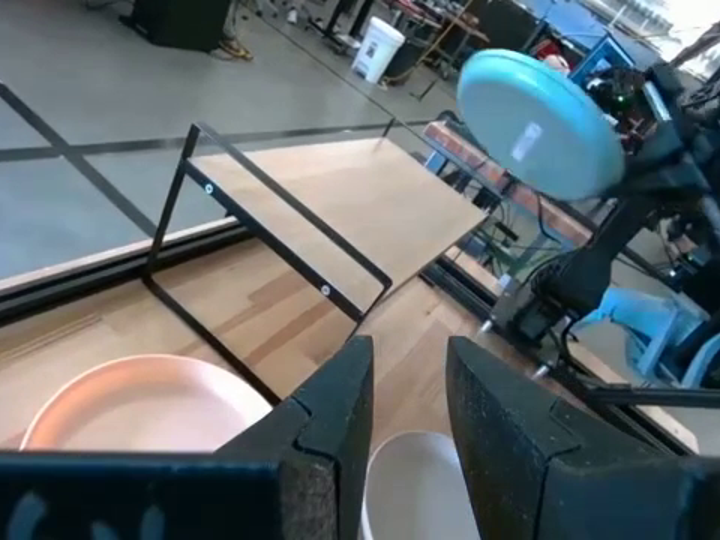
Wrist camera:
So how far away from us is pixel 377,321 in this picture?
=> From where the picture was taken, pixel 377,321 is about 629 millimeters away.
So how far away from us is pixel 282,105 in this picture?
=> From where the picture was taken, pixel 282,105 is about 3804 millimeters away.
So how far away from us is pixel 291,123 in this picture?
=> From where the picture was taken, pixel 291,123 is about 3610 millimeters away.
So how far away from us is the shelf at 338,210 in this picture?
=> From where the picture was taken, the shelf at 338,210 is about 470 millimeters away.
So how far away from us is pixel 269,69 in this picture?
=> From where the picture was taken, pixel 269,69 is about 4323 millimeters away.
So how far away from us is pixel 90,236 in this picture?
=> From where the picture was taken, pixel 90,236 is about 1753 millimeters away.
